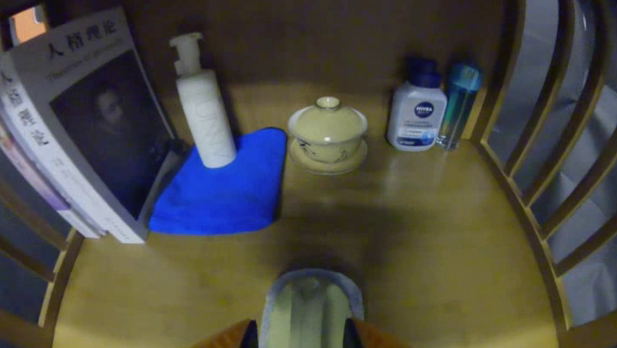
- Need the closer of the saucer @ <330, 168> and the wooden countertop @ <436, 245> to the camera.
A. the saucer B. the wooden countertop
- B
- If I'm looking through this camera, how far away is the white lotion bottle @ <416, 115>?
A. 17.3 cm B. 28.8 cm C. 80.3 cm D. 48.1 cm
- B
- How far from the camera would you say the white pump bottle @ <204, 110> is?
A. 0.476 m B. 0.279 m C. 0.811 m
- B
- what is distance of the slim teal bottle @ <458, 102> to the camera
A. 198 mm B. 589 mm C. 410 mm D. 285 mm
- D
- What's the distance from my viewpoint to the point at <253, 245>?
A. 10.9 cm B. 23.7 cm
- B
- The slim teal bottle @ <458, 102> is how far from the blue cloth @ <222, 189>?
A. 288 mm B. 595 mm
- A
